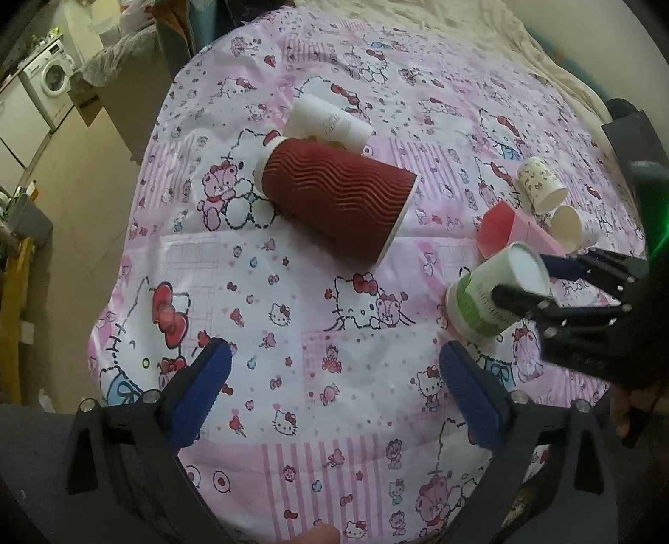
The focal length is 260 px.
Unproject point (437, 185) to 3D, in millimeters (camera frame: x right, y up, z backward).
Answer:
(124, 103, -286)

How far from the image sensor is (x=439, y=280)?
0.243 m

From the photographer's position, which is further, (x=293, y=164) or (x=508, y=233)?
(x=508, y=233)

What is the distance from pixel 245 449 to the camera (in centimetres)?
14.2

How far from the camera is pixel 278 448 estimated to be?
5.78 inches

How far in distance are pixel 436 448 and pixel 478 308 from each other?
0.403ft

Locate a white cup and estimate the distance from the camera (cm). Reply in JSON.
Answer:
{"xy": [328, 123], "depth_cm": 22.5}

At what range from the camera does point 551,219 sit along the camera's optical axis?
30.5 centimetres

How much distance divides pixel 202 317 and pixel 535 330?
33.4 centimetres

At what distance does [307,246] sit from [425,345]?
133mm

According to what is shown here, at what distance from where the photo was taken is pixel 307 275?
0.218m

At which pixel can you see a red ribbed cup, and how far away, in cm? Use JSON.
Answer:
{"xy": [337, 200], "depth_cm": 18.4}

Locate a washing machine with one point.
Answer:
[51,77]

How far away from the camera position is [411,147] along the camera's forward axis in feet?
1.003

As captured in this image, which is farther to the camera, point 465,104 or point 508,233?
point 465,104

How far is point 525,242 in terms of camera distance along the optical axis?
0.213m

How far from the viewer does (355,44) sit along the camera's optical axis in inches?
15.86

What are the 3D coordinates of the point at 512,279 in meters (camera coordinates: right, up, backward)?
(0.124, -0.005, -0.152)

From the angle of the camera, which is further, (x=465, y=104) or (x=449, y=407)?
(x=465, y=104)

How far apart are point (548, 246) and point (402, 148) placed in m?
0.216
